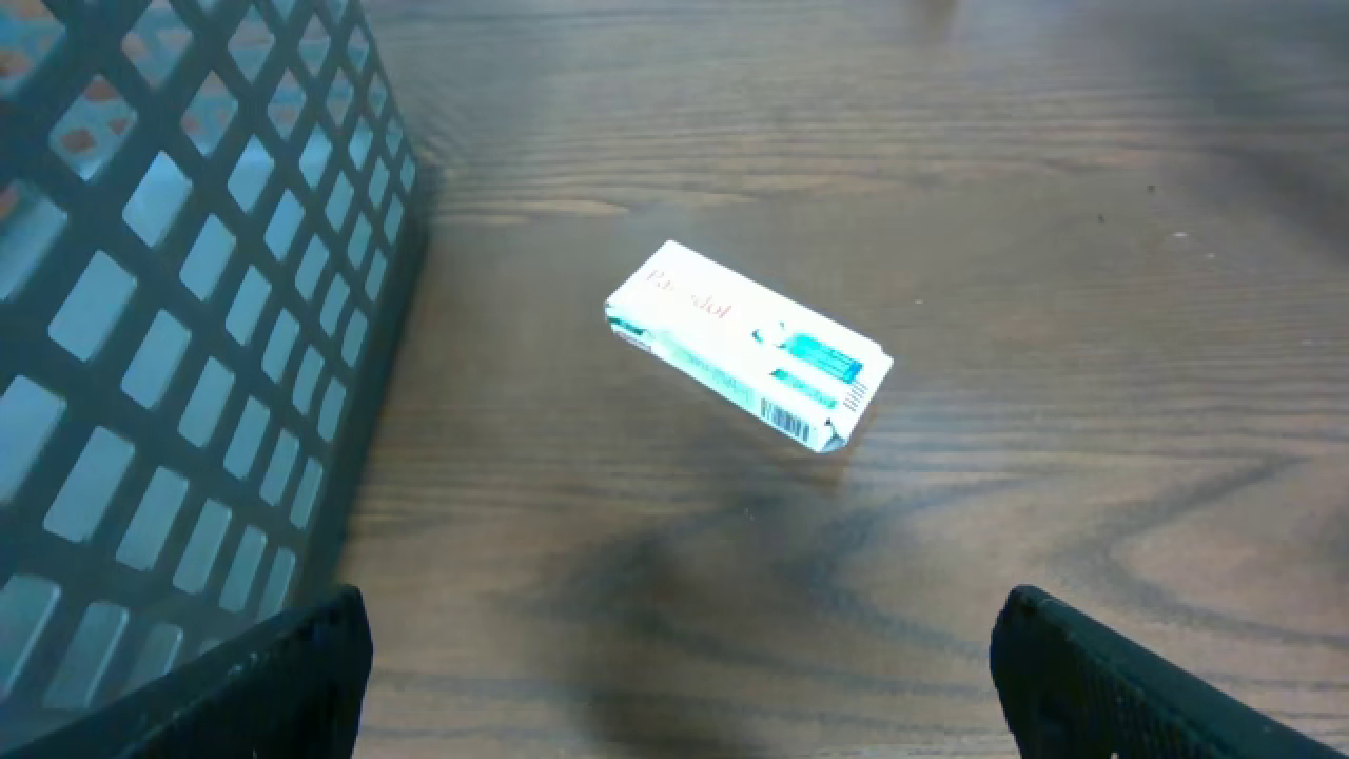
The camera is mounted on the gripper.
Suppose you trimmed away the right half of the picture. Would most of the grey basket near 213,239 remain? yes
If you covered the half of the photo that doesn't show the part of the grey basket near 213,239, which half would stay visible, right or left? left
